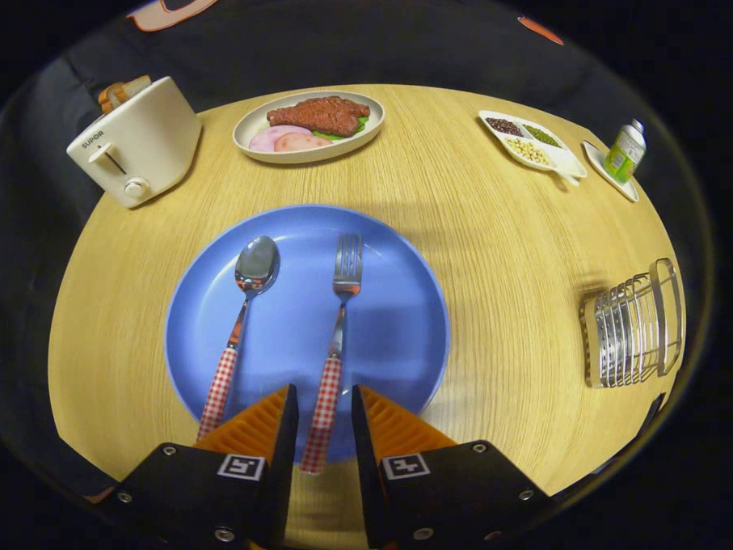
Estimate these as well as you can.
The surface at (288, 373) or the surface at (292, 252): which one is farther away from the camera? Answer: The surface at (292, 252).
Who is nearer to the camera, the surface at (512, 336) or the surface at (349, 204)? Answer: The surface at (512, 336).
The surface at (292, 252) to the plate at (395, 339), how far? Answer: 10.9 cm.
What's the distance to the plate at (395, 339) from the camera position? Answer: 17.0 cm.
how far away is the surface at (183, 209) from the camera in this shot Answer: 24.4 cm.
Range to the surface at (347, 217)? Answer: 19.2 cm.
